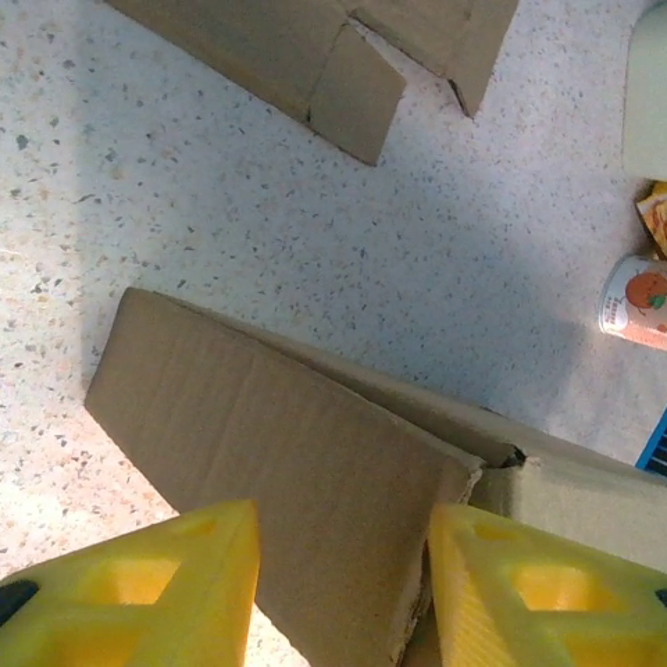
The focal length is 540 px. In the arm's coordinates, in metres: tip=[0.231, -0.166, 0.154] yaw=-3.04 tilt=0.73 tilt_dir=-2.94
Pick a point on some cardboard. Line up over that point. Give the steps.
Cardboard: at (223, 409)
Where the gripper would land: (78, 310)
Offset right in the image ≈ 0.010 m
Offset up in the image ≈ -0.007 m
Image right, in the arm's axes = (cos(yaw), sin(yaw)) = (cos(-3.04), sin(-3.04)) = (-0.995, -0.101)
Image up, in the arm's axes = (-sin(yaw), cos(yaw)) = (0.101, -0.995)
Move = offset right × image right + offset up × image up = 0.010 × (-0.995, -0.101) + (-0.007) × (0.101, -0.995) = (-0.011, 0.006) m
Target = tip + move = (0.231, -0.166) + (-0.011, 0.006) = (0.220, -0.160) m
Length of the move = √((-0.011)² + 0.006²) = 0.013 m
Lined up to begin with (within 0.02 m)? 0.013 < 0.02, so yes
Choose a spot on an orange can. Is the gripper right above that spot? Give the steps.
Orange can: at (656, 302)
Where the gripper would land: (78, 310)
Offset right in the image ≈ 0.416 m
Offset up in the image ≈ -0.083 m
Image right, in the arm's axes = (cos(yaw), sin(yaw)) = (cos(-3.04), sin(-3.04)) = (-0.995, -0.101)
Image up, in the arm's axes = (-sin(yaw), cos(yaw)) = (0.101, -0.995)
Move = offset right × image right + offset up × image up = 0.416 × (-0.995, -0.101) + (-0.083) × (0.101, -0.995) = (-0.422, 0.041) m
Target = tip + move = (0.231, -0.166) + (-0.422, 0.041) = (-0.191, -0.125) m
Length of the move = √((-0.422)² + 0.041²) = 0.424 m
Lined up (within 0.02 m)? 0.424 ≥ 0.02, so no
